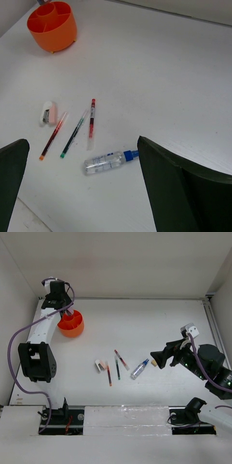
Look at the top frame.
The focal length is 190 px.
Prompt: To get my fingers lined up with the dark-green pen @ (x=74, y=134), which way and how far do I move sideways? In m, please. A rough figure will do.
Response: My estimate is 0.03 m left.

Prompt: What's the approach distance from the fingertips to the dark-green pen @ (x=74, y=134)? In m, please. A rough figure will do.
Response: Approx. 0.20 m.

